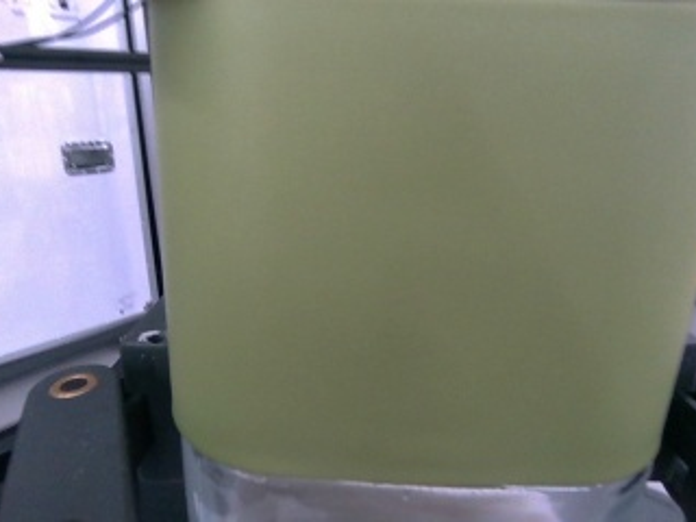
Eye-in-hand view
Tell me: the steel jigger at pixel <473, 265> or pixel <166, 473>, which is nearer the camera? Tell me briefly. There isn't a steel jigger in this view.
Locate the green container with one point. <446, 242>
Give the depth of pixel <338, 433> relative to the camera. Tell me briefly. About 6.3 cm from the camera.
